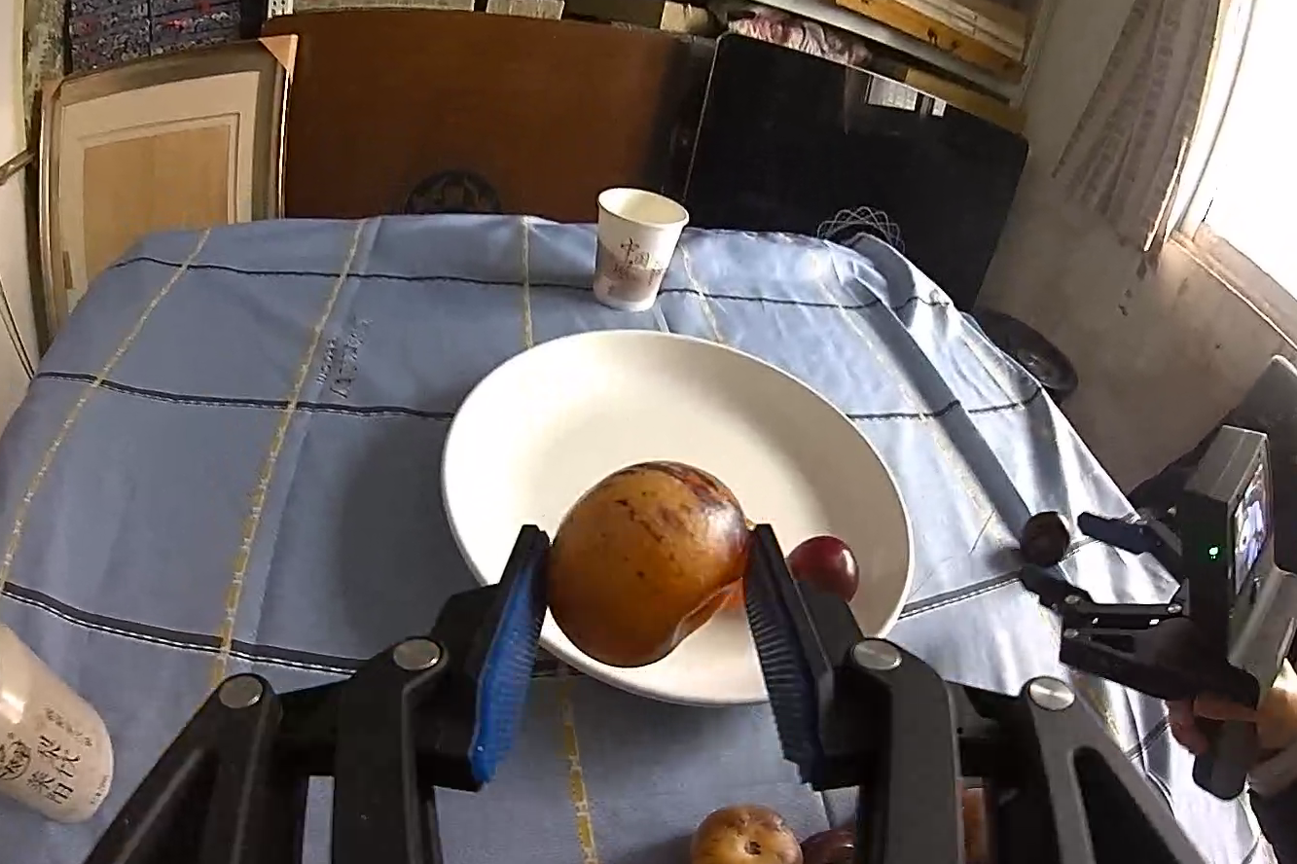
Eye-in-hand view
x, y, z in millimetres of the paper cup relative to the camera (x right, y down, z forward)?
(-4, -127, 436)
